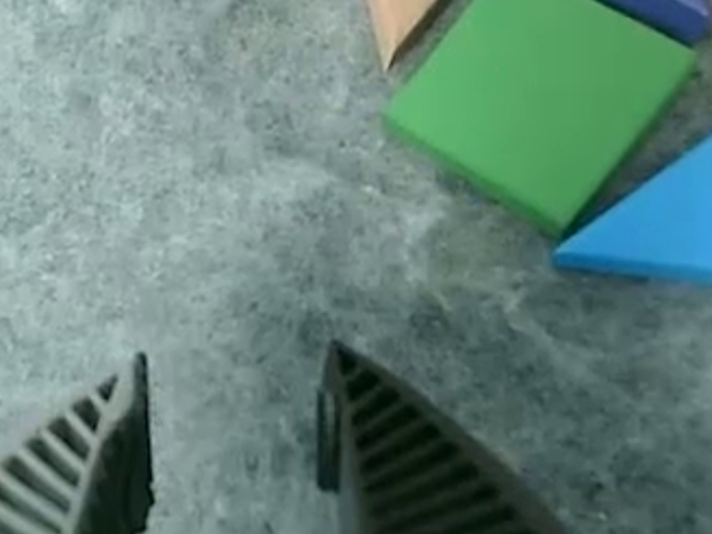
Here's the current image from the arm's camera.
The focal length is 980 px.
(1) please estimate depth for the surface at column 276, row 124
I need it in m. No need to be exact.
Solution: 0.17 metres
(2) Between the surface at column 209, row 109 and the surface at column 619, row 261, which is at greater depth?
Solution: the surface at column 209, row 109
(3) If I drew a straight line from the surface at column 209, row 109 to the surface at column 619, row 261, how long would it be, in m? No need to be exact.
Solution: 0.07 metres
(4) depth from camera for the surface at column 539, row 140
I need it in m. No need to be exact.
Solution: 0.15 metres
(5) How far back from the lens is the surface at column 576, row 502, in m? No need to be exact.
Solution: 0.15 metres
(6) depth from camera for the surface at column 27, row 181
I need it in m. No need to be exact.
Solution: 0.17 metres
(7) How far away from the viewer does the surface at column 515, row 313 sit, in m? No need to be exact.
Solution: 0.15 metres
